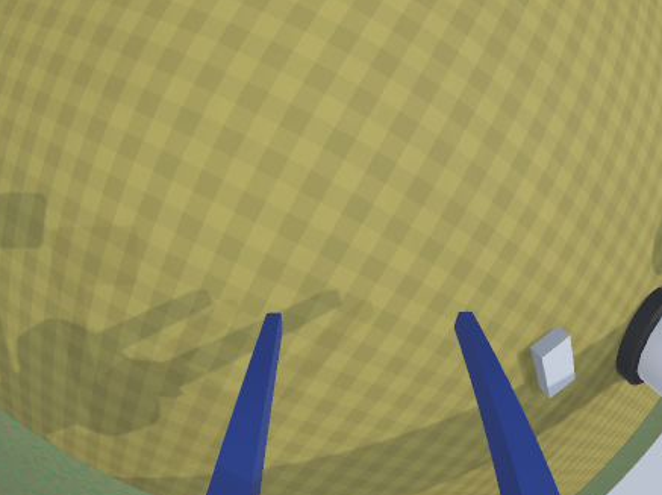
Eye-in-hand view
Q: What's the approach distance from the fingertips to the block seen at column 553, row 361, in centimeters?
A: about 2.5 cm
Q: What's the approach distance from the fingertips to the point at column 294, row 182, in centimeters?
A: about 4.9 cm
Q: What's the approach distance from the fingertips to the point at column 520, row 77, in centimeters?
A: about 7.6 cm
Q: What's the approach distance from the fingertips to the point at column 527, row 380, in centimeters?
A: about 3.0 cm
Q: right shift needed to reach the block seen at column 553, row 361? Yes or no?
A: yes
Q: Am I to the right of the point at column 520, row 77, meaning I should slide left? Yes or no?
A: no
